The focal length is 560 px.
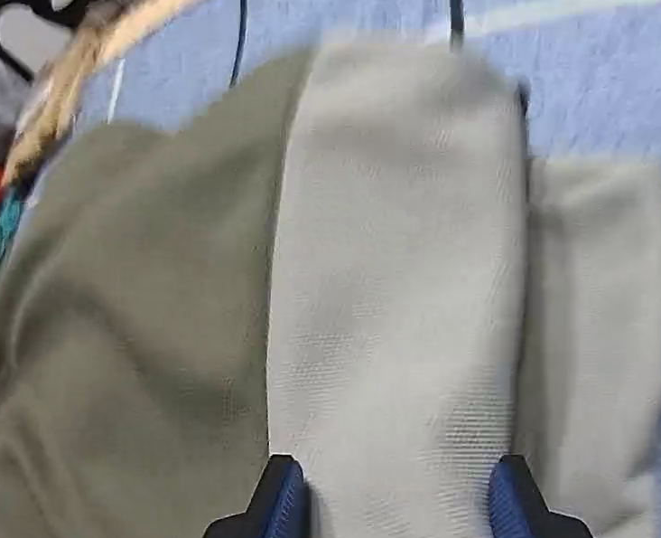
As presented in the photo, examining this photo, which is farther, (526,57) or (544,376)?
(526,57)

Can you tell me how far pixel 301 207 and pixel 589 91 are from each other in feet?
0.446

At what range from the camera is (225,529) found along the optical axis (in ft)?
0.296

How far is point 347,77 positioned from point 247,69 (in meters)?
0.208

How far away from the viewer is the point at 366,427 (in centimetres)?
12.6

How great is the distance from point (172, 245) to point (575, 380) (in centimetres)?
14.3

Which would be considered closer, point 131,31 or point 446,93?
point 446,93

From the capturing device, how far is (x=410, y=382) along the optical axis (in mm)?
128

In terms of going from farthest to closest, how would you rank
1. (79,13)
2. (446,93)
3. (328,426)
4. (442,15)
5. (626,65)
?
(79,13) > (442,15) > (626,65) > (446,93) > (328,426)

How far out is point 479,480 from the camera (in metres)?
0.112

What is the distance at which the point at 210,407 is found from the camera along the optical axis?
166 millimetres

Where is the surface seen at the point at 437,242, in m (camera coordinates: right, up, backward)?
(0.028, 0.007, -0.144)

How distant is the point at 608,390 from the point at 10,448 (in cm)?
24.2

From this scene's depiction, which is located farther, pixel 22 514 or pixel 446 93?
pixel 22 514

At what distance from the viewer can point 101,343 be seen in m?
0.195

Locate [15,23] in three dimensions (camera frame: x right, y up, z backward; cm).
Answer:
(-49.4, 38.9, -70.0)

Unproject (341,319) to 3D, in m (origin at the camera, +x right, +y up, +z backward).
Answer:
(0.003, -0.013, -0.142)

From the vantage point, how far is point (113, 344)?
0.192m

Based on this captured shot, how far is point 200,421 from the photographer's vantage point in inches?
6.60

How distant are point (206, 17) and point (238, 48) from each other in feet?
0.238

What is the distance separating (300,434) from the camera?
0.132m

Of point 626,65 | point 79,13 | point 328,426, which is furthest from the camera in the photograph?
point 79,13

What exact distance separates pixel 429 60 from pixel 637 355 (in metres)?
0.114
